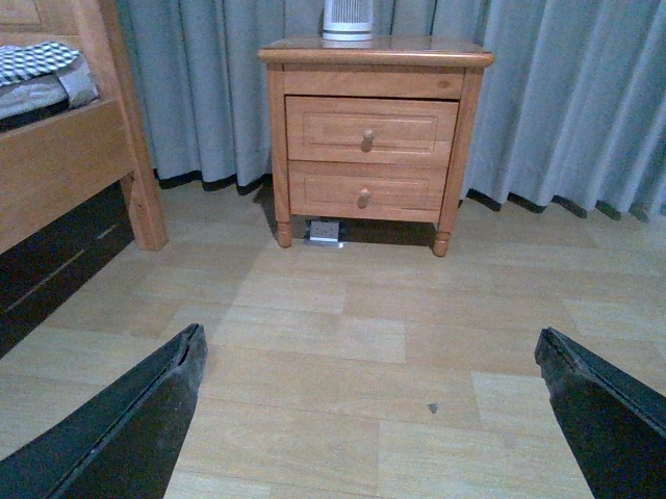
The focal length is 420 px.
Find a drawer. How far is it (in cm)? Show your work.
Location: (329, 129)
Edges: (287, 127), (453, 135)
Size in pixels = sqrt((453 - 287)^2 + (135 - 127)^2) = 166 px
Physical size ≈ 35.6 cm
Distance = focal length * physical size / size in pixels = 420 * 35.6 / 166 = 90.1 cm
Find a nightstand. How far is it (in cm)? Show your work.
Location: (373, 116)
Edges: (272, 136), (467, 148)
Size in pixels = sqrt((467 - 272)^2 + (148 - 136)^2) = 195 px
Physical size ≈ 42.3 cm
Distance = focal length * physical size / size in pixels = 420 * 42.3 / 195 = 91.1 cm
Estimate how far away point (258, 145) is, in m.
1.26
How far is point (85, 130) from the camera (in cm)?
78.8
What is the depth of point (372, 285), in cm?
99.9
